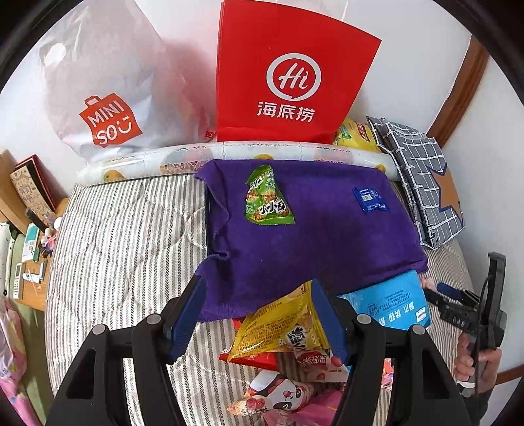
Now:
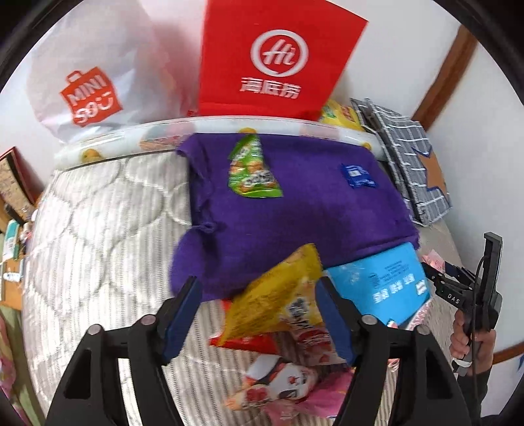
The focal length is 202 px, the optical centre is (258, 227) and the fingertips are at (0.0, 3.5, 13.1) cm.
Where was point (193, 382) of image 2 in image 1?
[203, 388]
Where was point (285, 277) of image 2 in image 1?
[285, 310]
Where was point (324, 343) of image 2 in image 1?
[321, 364]
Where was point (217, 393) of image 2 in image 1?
[223, 399]
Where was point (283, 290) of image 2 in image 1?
[284, 321]
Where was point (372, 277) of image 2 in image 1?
[371, 306]
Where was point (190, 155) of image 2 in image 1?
[208, 182]
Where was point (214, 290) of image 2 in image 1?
[226, 312]
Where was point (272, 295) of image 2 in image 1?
[276, 322]
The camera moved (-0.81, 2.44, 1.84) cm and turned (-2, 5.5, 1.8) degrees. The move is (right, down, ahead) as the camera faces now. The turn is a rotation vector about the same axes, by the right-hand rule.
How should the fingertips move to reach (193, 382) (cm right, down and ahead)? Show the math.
Match in image 1: (203, 388)
Lens distortion: too large to triangulate
Estimated depth: about 14.4 cm
Right of the camera: about -6.3 cm
Down from the camera: about 14.9 cm
Offset = (right, down, depth) - fingertips = (-6.3, 14.9, 14.4) - (0.0, 3.5, 13.1) = (-6.3, 11.4, 1.3) cm
Between the fingers? no
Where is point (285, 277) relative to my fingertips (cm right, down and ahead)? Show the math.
Match in image 1: (285, 310)
Lens distortion: too large to triangulate
Estimated depth: about 13.1 cm
Right of the camera = (x - centre x) * depth / focal length = (285 - 258) * 13.1 / 202 = 1.8 cm
Down from the camera = (y - centre y) * depth / focal length = (277 - 227) * 13.1 / 202 = 3.2 cm
Offset = (right, down, depth) - fingertips = (1.8, 3.2, 13.1) - (0.0, 3.5, 13.1) = (1.8, -0.3, 0.0) cm
Between the fingers? yes
